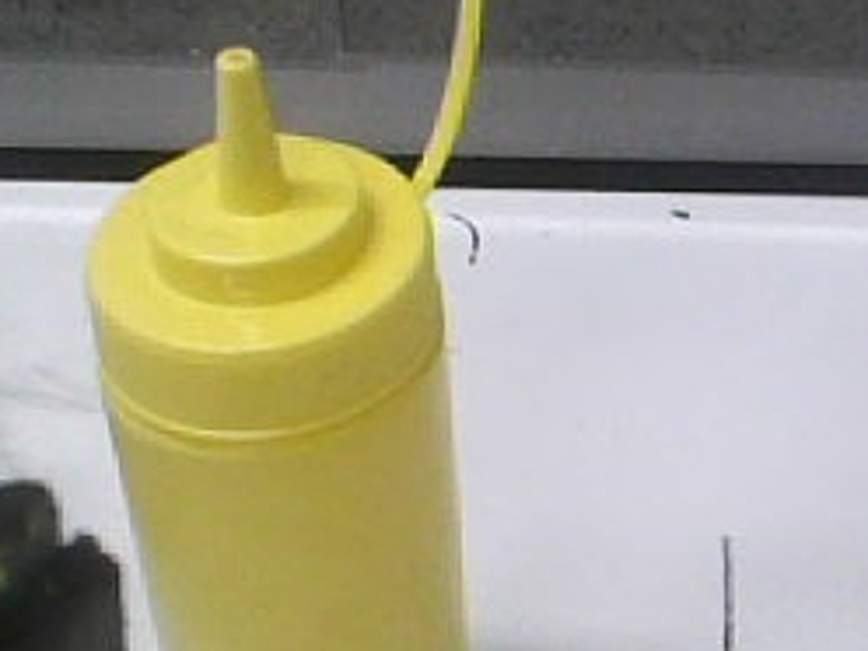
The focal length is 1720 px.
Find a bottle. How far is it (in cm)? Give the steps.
Position in the image: (264, 281)
Endpoints: (96, 340), (442, 355)
Apparent size = sqrt((442 - 96)^2 + (355 - 340)^2) = 346 px
True size ≈ 6.0 cm
Distance = focal length * true size / apparent size = 1720 * 6.0 / 346 = 29.8 cm
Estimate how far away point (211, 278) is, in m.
0.29
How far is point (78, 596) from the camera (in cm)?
9.4
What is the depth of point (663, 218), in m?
0.57
